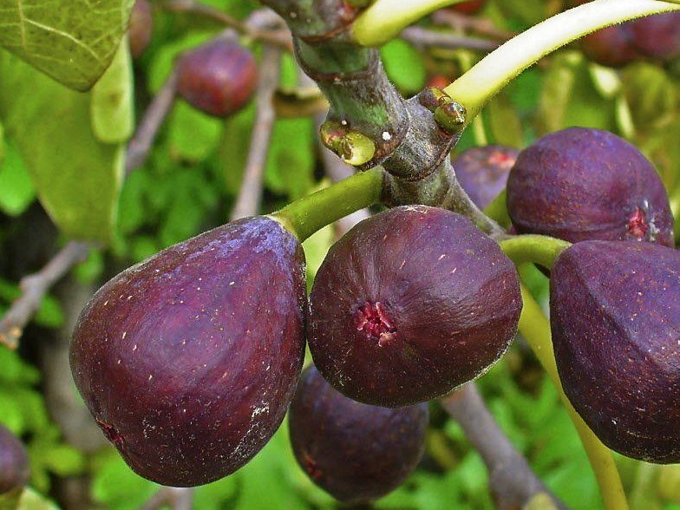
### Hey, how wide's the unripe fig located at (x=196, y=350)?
Roughly 5.0 cm.

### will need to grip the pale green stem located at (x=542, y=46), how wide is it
I'd say 0.7 cm.

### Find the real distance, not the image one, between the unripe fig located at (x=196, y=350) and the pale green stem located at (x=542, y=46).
Estimated: 10.3 cm.

